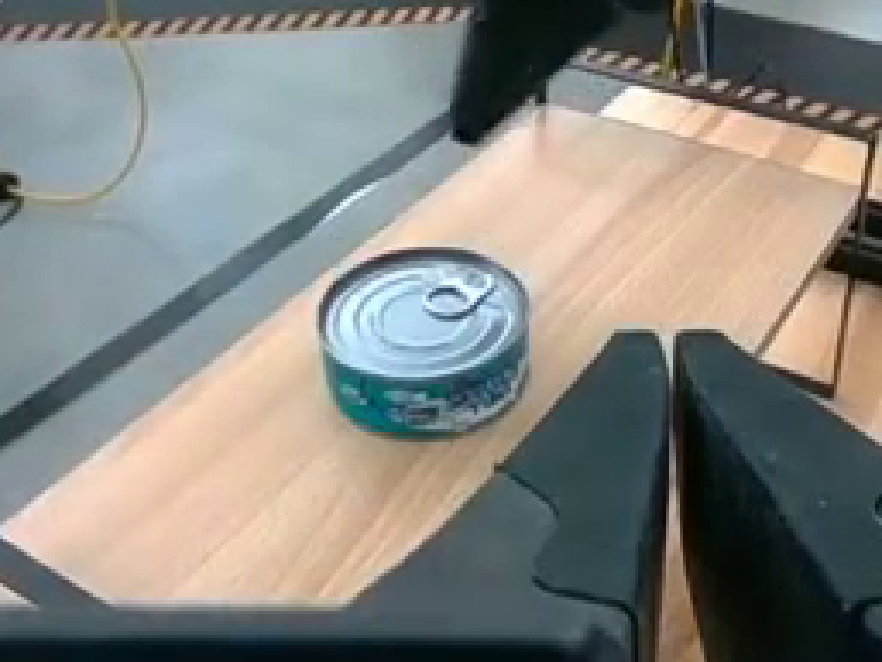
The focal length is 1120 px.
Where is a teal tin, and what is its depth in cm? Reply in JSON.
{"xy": [427, 310], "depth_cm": 45.0}
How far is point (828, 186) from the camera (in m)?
0.59
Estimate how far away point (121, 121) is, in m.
2.73
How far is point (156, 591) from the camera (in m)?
0.38
